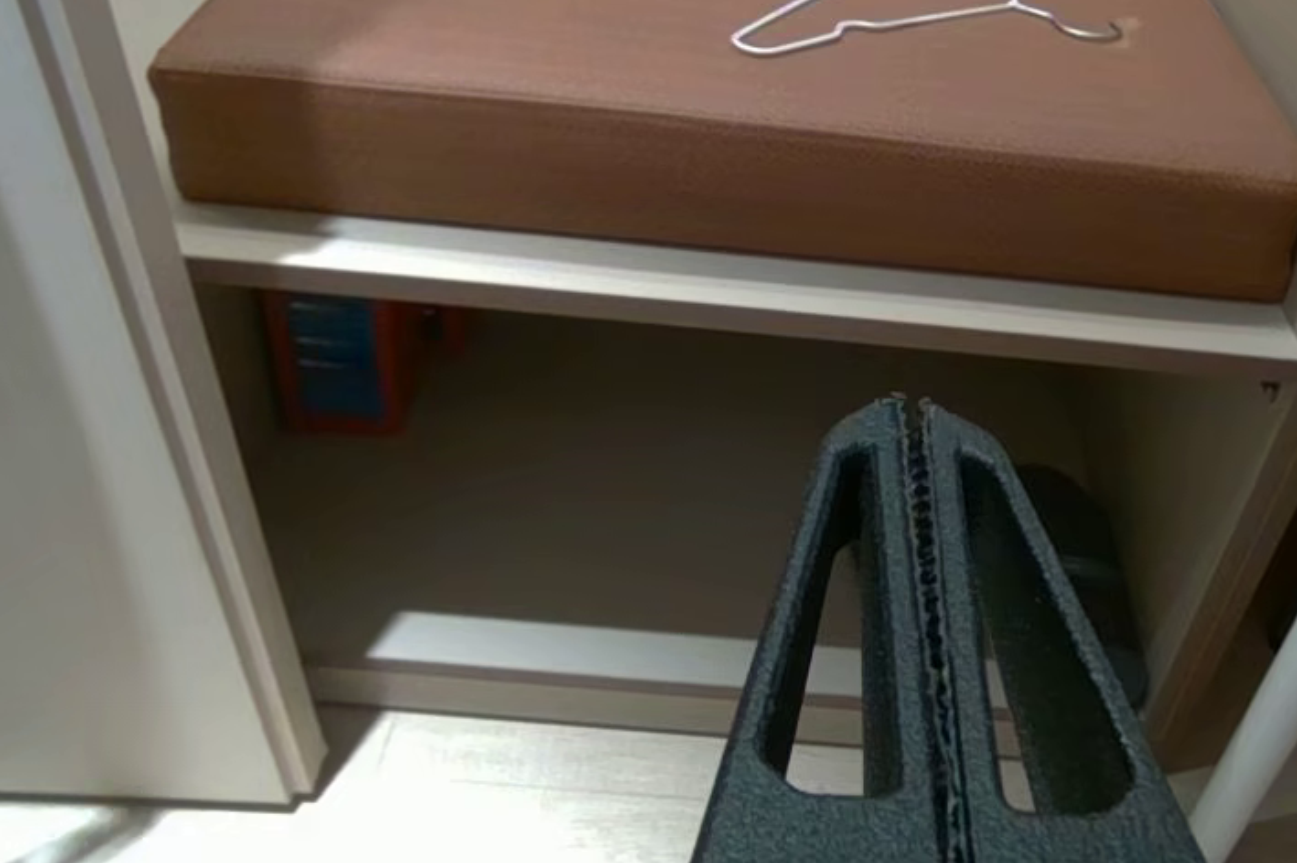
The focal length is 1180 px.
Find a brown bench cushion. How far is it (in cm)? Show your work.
Location: (458, 64)
Endpoints: (192, 16), (1283, 120)
Apparent span = sqrt((1283 - 192)^2 + (120 - 16)^2) = 1096 px
True span: about 65.4 cm
Depth = focal length * true span / apparent span = 1180 * 65.4 / 1096 = 70.4 cm
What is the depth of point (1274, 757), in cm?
78.1
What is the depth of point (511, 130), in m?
0.671
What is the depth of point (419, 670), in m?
0.930
